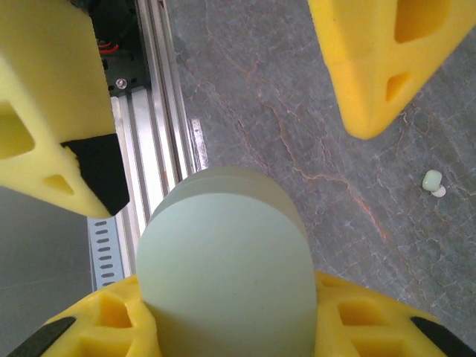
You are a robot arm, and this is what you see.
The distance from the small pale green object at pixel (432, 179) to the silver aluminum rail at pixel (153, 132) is 0.320 m.
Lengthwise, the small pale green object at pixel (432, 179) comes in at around 0.022 m.
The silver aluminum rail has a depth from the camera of 0.371 m.
